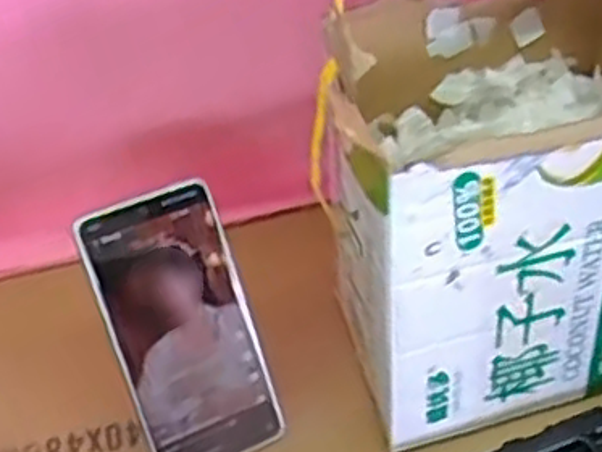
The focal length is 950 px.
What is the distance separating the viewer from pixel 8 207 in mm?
800

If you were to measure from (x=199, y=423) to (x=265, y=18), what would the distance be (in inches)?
14.12

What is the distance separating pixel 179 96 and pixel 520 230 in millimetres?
408

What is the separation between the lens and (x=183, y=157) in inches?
31.55

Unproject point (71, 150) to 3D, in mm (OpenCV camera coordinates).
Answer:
(-191, -63, 812)

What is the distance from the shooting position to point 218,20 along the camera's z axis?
2.597 feet

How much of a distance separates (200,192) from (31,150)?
321 millimetres

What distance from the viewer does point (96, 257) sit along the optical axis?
1.723 feet

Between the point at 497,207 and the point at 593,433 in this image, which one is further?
the point at 593,433

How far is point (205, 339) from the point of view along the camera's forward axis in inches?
21.68

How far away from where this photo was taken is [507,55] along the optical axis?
0.569 metres

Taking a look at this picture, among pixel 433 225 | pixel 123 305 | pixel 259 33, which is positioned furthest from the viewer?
pixel 259 33

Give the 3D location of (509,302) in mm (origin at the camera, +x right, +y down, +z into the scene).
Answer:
(112, 41, 506)

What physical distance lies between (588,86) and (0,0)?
50.7cm

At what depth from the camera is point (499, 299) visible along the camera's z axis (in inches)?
19.77

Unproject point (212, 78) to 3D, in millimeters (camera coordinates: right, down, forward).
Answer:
(-73, -122, 797)

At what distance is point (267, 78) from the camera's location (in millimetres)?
781

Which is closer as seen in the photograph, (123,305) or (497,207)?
(497,207)

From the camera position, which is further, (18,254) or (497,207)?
(18,254)

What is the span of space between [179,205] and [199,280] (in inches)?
1.72

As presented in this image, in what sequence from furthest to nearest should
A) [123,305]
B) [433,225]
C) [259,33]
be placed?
[259,33] → [123,305] → [433,225]

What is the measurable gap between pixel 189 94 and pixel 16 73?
0.474 feet

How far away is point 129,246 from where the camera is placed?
53.0 centimetres
